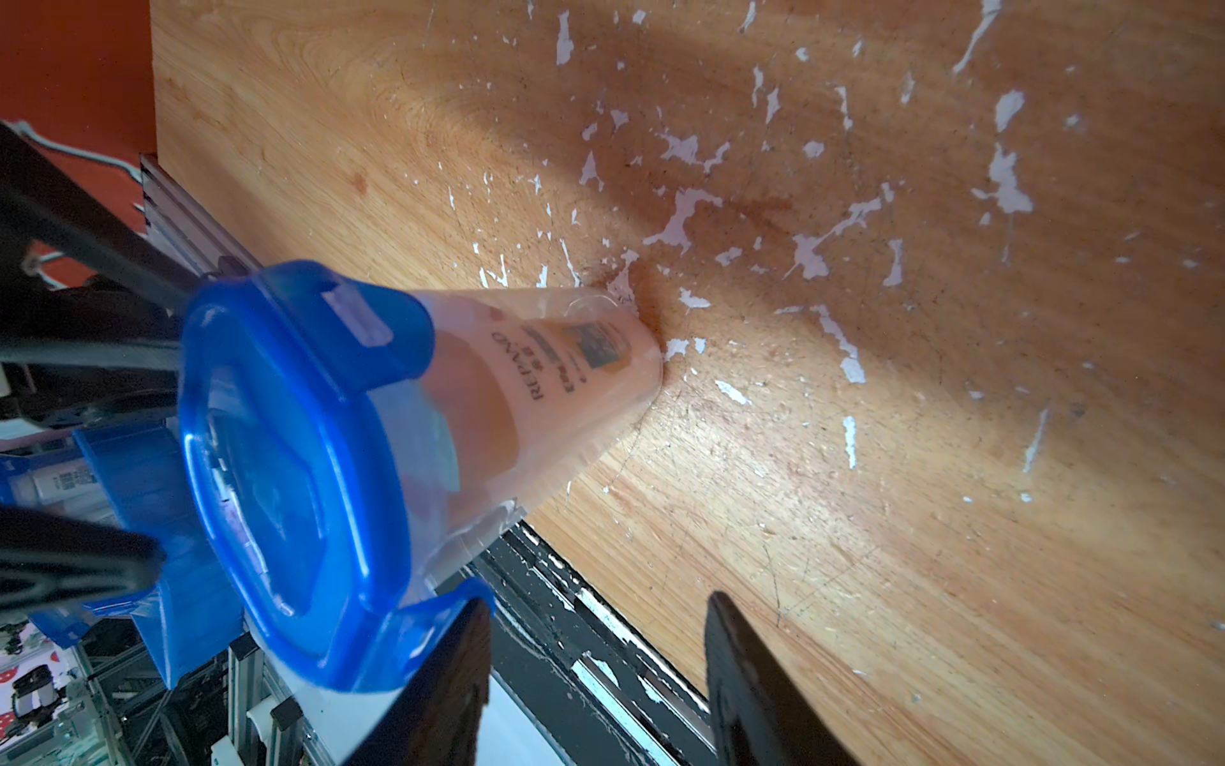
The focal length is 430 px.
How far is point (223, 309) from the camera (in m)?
0.083
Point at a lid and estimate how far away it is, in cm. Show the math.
Pixel: (295, 339)
Opposite edges: (281, 265), (374, 691)
Size in the image = sqrt((374 - 281)**2 + (691 - 265)**2) = 436 px
Actual size ~ 8.4 cm
Depth = focal length * actual size / size in the image = 430 * 8.4 / 436 = 8.3 cm
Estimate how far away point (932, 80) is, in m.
0.134
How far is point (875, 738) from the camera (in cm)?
17.9
